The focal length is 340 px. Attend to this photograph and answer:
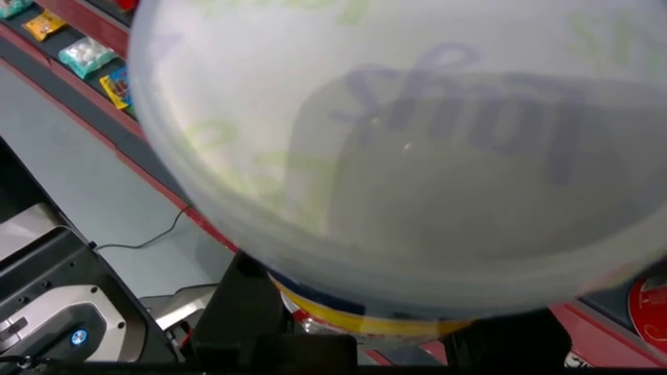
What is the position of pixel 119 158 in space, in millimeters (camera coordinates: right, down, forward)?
(-880, -125, 1400)

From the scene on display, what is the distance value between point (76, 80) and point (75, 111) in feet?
1.87

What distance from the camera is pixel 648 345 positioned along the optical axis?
0.24m

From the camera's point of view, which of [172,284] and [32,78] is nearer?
[172,284]

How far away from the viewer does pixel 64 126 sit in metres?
1.49

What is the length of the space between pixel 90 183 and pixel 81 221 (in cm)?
15.8

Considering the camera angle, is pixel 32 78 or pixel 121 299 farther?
pixel 32 78

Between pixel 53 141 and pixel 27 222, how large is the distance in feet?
4.31

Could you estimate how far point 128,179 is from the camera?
1373mm

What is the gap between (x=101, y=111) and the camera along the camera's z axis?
1419 millimetres

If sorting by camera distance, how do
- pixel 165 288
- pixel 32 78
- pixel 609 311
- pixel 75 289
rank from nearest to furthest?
pixel 609 311 → pixel 75 289 → pixel 165 288 → pixel 32 78

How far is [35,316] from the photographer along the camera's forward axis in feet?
1.32

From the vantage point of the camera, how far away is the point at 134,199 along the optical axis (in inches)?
52.74

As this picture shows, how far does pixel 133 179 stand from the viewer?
137.2 centimetres

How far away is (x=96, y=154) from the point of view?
1425mm

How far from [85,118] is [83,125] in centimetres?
4.8

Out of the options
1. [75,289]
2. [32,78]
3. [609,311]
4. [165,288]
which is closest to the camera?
[609,311]

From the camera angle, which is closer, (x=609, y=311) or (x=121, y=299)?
(x=609, y=311)

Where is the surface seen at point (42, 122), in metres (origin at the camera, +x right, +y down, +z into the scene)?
(-1.278, -0.294, 1.495)

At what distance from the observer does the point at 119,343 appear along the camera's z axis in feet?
1.30

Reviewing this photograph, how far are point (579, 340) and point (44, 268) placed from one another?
587 millimetres

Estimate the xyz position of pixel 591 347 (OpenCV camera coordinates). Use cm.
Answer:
(20.1, 12.4, 26.8)

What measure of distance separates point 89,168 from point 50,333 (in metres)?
1.24
